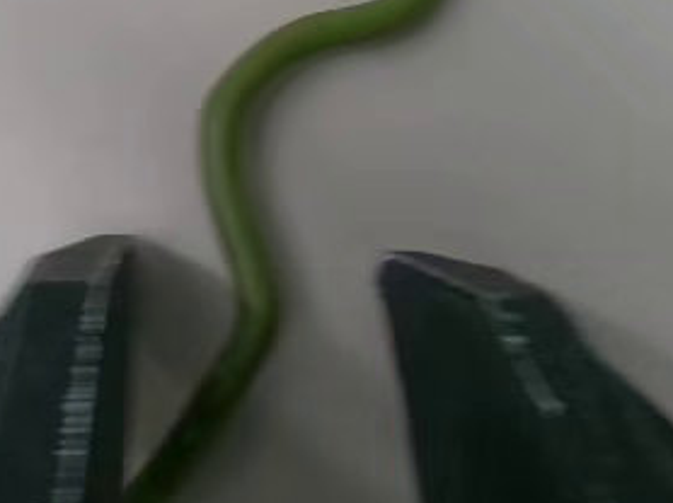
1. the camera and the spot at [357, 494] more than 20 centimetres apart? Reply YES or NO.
NO
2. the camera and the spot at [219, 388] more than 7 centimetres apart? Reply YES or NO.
YES
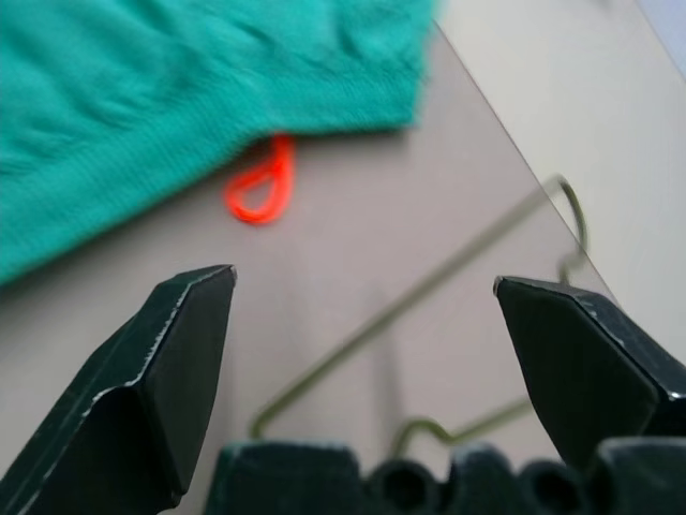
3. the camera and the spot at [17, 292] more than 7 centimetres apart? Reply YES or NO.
YES
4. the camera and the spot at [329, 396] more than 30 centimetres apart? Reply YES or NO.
NO
